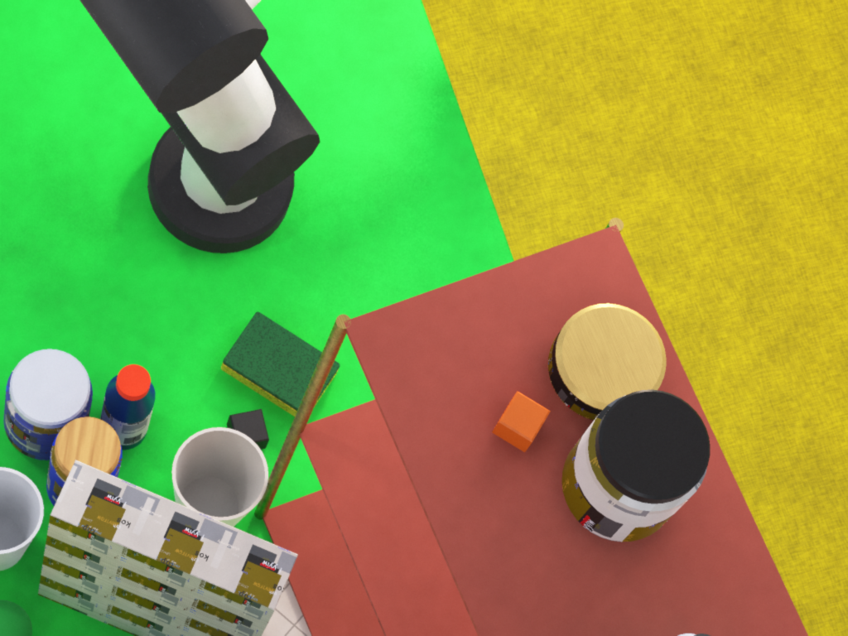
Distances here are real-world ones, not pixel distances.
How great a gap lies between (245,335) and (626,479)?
73.8 centimetres

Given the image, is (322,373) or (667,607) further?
(322,373)

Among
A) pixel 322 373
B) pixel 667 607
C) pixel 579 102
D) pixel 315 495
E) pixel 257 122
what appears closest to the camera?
pixel 667 607

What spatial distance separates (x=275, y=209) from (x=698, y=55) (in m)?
1.028

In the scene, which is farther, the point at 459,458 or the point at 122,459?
the point at 122,459

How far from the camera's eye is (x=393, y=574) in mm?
2229

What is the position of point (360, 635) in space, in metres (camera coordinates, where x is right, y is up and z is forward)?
(-0.059, -0.295, 2.486)

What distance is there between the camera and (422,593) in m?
2.227

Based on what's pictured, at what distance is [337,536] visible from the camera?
2514 millimetres

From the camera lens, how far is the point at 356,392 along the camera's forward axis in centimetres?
257.1

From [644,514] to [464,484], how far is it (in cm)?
14.7

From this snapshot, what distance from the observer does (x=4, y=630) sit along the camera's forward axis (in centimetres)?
238.0

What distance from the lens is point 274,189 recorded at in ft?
8.491

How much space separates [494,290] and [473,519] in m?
0.182

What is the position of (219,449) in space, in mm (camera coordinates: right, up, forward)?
(-188, -121, 2456)

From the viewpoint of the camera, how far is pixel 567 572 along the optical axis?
1969 mm

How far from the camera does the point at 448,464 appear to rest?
198.1cm
